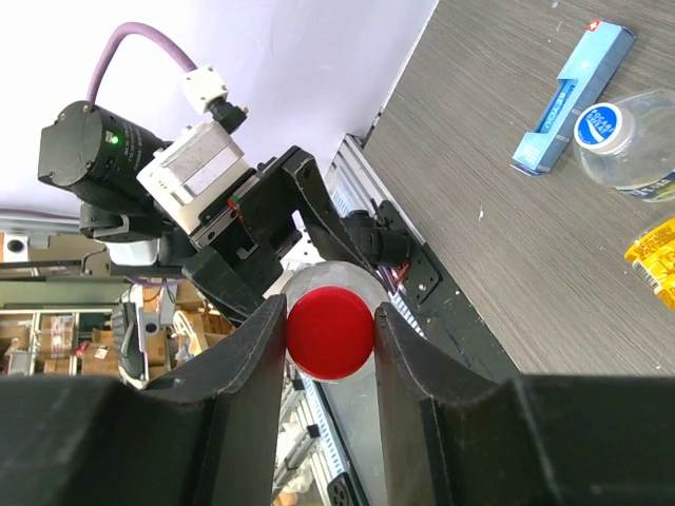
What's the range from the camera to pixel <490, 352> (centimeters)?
55.2 cm
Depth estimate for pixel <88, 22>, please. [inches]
23.2 in
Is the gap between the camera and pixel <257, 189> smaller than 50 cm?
Yes
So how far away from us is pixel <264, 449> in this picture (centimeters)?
9.8 cm
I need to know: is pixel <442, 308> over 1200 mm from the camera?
No
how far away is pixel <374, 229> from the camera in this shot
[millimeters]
631 mm
